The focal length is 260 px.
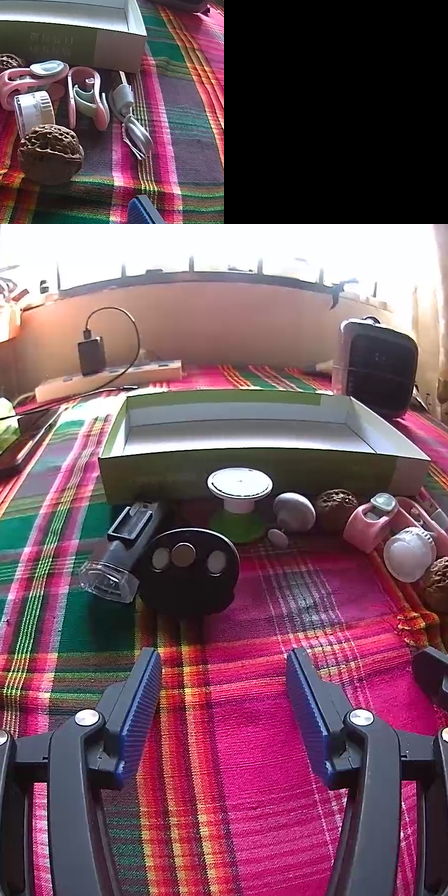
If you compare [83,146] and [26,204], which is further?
[83,146]

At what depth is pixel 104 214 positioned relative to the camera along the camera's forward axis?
0.393ft

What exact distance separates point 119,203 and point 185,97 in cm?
11.2

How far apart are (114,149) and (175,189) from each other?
0.043 meters

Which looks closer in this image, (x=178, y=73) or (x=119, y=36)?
(x=119, y=36)

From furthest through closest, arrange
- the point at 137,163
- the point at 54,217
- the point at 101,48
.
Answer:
the point at 101,48 → the point at 137,163 → the point at 54,217

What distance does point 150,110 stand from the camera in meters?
0.185

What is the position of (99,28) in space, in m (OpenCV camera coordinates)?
(-0.007, -0.061, 0.185)

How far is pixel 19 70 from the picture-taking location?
6.23 inches

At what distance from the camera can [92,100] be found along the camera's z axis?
16.5 centimetres

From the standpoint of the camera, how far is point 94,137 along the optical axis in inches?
6.17

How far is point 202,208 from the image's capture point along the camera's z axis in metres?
0.133

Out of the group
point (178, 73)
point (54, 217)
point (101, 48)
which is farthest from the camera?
point (178, 73)

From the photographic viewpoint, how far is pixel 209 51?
27.9cm

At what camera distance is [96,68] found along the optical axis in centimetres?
21.0

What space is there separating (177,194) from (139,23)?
0.144m

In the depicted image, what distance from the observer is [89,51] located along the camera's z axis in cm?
19.8

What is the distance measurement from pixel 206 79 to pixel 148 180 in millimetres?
134

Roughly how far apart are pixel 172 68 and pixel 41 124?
0.494ft

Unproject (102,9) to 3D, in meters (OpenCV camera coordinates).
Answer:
(-0.006, -0.126, 0.305)

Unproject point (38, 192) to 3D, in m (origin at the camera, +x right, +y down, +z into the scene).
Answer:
(-0.034, 0.039, 0.117)

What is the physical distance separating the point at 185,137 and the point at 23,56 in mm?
138

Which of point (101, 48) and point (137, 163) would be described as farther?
point (101, 48)
